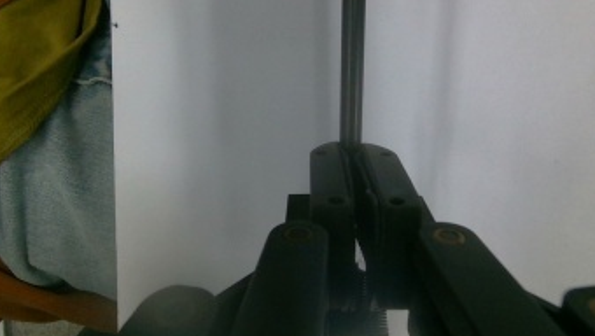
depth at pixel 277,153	6.1 in
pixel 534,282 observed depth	5.7 in
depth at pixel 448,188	5.7 in
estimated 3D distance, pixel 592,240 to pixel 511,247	1.1 in
